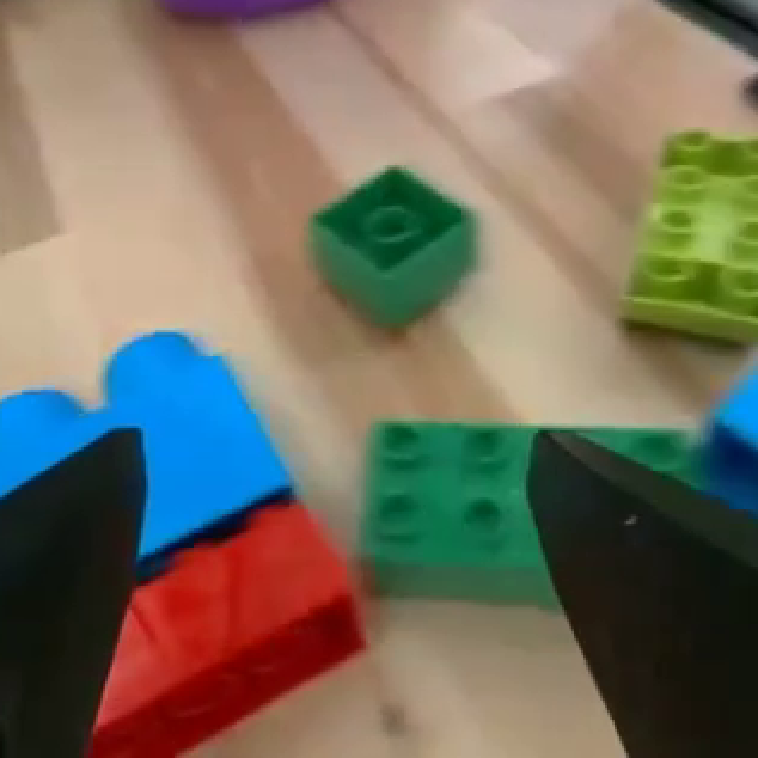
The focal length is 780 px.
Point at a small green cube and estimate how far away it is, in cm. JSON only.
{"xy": [395, 245], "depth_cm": 19.9}
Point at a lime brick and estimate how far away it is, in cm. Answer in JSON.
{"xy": [713, 233], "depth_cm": 18.3}
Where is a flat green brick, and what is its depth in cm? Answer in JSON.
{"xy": [465, 505], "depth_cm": 15.0}
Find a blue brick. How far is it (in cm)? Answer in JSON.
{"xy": [199, 414], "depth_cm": 15.7}
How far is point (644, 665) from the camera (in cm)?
8.0
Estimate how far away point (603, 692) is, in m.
0.088
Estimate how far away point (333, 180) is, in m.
0.250
